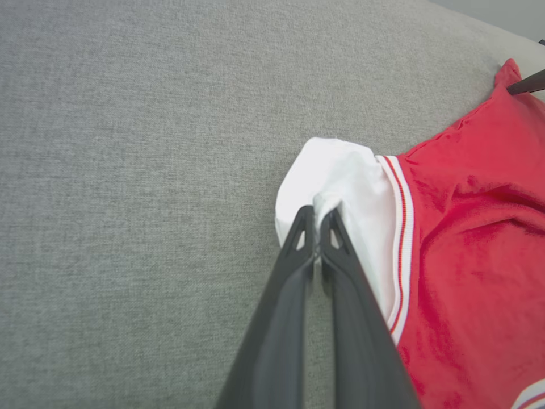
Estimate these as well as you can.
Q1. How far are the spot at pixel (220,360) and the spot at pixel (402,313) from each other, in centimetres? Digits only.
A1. 10.1

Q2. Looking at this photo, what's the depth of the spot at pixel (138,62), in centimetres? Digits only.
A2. 18.1

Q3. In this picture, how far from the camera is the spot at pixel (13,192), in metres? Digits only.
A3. 0.143

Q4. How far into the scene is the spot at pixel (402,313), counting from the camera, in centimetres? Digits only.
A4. 15.2

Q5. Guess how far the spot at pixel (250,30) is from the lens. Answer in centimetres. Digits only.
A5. 21.2

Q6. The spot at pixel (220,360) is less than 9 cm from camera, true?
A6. No

